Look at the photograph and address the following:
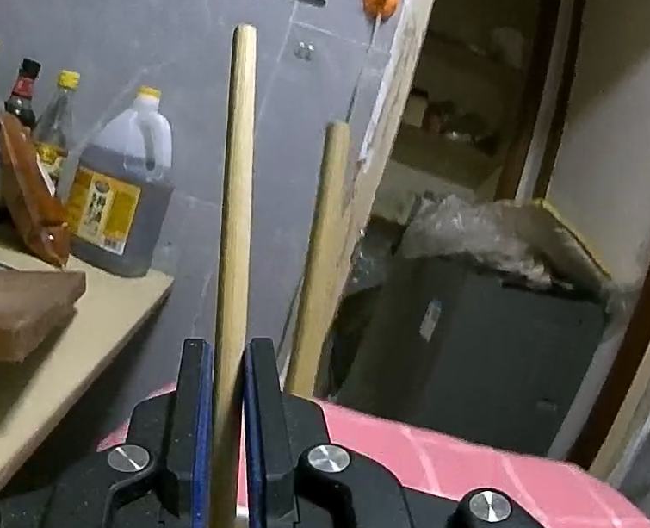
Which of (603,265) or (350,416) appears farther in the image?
(603,265)

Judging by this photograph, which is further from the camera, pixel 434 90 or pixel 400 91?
pixel 434 90

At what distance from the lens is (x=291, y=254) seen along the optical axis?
79.1 cm

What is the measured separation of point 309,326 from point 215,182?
651mm

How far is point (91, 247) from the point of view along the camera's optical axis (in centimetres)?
65.8

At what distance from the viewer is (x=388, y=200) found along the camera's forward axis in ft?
7.095

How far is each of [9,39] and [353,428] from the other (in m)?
0.762

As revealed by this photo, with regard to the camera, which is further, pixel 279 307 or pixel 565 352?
pixel 565 352

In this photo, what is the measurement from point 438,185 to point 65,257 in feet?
5.822

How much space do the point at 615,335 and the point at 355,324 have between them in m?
0.867

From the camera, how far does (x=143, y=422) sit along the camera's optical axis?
0.090 m

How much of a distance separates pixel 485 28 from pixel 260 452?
2320mm

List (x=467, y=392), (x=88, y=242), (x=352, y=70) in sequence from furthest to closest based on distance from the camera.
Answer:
(x=467, y=392) > (x=352, y=70) > (x=88, y=242)

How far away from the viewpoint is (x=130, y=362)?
79.3 cm

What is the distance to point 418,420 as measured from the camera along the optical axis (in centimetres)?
125.3

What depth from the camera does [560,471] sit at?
0.504 m

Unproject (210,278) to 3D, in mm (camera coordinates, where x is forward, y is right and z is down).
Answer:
(782, -171, 23)

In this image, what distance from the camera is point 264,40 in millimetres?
726

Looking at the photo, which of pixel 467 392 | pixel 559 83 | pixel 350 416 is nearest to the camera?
pixel 350 416

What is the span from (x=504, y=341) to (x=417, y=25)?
798mm

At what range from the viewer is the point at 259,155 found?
0.757 m

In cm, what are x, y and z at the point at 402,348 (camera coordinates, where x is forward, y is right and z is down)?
(142.5, 21.5, 22.9)

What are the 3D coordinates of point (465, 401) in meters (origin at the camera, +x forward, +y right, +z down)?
(1.262, 0.358, 0.342)
